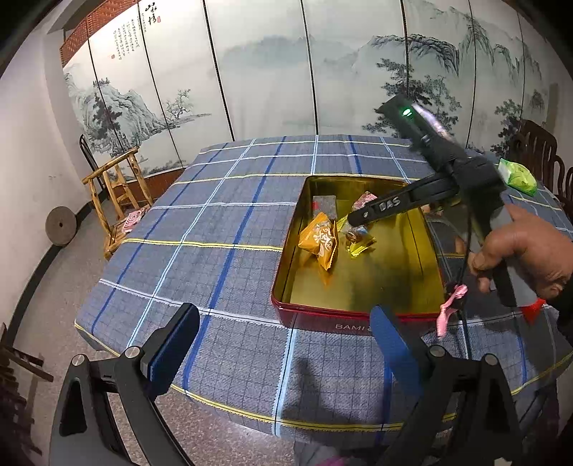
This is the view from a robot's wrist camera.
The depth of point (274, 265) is 29.3 cm.
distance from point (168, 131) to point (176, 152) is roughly 18.0 cm
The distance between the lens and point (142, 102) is 104.0 cm.
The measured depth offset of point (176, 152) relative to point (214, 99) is 31.9 cm.
